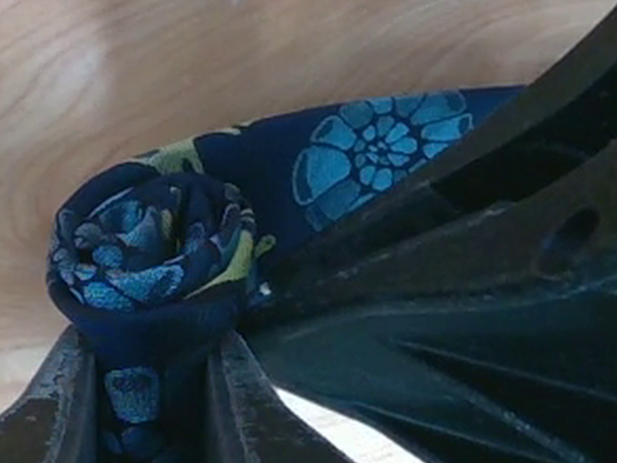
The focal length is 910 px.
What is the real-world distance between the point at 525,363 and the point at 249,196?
0.065m

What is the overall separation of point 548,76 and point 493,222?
29 mm

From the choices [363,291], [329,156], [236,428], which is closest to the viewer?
[236,428]

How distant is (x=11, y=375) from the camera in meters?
0.186

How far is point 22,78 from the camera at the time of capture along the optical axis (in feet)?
0.544

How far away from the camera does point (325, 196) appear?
17.9 centimetres

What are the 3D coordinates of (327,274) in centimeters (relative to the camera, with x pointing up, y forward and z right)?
(-0.7, 15.4, 0.2)

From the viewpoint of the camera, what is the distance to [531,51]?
0.211 m

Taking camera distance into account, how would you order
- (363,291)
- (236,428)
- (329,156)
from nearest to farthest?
(236,428) < (363,291) < (329,156)

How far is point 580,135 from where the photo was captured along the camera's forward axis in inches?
5.18

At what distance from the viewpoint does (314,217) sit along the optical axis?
0.180 m

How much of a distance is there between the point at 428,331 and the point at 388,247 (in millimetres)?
14

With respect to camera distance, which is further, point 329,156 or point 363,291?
point 329,156

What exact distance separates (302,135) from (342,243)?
1.29 inches

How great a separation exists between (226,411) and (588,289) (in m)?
0.042

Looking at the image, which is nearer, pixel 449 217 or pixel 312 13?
pixel 449 217

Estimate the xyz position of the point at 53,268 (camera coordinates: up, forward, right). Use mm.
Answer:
(-5, 131, -38)

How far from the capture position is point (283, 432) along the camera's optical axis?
0.100 meters

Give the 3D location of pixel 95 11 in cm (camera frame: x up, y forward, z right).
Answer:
(4.1, 16.7, -4.0)

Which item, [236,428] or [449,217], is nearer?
[236,428]

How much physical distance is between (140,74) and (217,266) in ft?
0.188

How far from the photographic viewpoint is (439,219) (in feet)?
0.485

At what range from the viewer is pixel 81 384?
11.3 cm
